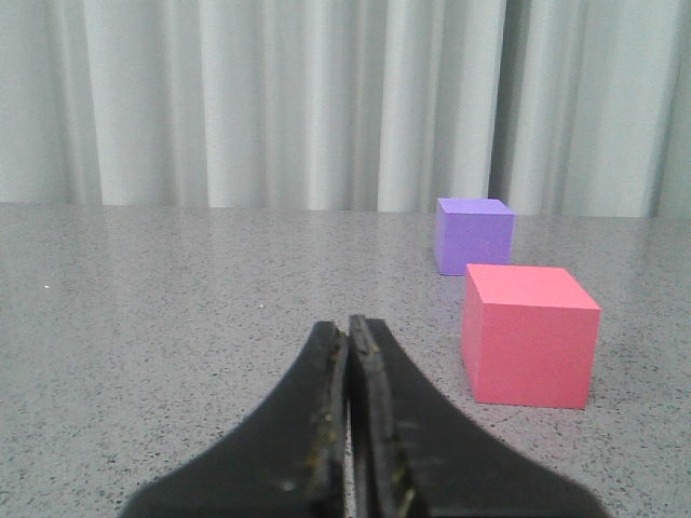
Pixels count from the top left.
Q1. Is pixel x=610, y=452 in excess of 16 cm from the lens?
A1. Yes.

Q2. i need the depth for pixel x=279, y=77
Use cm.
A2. ~70.0 cm.

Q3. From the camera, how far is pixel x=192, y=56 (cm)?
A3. ~69.6 cm.

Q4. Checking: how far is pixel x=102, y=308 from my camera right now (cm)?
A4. ~40.6 cm.

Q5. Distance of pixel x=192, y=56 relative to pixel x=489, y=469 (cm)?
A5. ~71.9 cm.

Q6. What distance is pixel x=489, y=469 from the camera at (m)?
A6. ~0.063 m.

